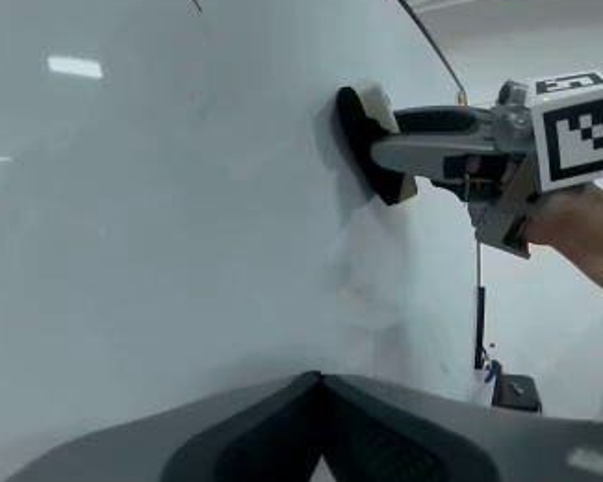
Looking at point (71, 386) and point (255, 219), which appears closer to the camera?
point (71, 386)

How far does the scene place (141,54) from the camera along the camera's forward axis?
0.116 metres

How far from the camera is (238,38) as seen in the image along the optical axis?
0.158 m

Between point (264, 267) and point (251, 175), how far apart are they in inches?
2.29

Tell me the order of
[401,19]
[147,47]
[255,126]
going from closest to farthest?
[147,47] < [255,126] < [401,19]

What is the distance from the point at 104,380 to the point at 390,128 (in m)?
0.251

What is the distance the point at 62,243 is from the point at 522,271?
1.954 m

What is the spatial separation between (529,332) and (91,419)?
2008 mm

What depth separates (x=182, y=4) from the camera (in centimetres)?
12.9

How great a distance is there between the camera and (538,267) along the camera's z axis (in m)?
1.355

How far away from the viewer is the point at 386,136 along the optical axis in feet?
0.708

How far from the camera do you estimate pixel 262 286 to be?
17.3 centimetres

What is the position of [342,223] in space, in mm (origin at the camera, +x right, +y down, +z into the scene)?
(35, -15, 235)

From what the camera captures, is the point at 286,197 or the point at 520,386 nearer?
the point at 286,197

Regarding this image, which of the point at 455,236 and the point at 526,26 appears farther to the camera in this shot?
the point at 526,26

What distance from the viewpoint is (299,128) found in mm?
199

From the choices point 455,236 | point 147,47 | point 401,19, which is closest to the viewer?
point 147,47

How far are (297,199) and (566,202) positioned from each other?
0.683 feet

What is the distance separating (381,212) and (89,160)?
0.829 feet

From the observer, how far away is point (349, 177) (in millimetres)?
244

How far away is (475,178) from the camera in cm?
19.5

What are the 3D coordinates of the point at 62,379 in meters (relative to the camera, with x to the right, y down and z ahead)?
(-0.102, 0.059, 0.092)

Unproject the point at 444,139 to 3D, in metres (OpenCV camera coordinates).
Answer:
(0.109, -0.078, 0.193)
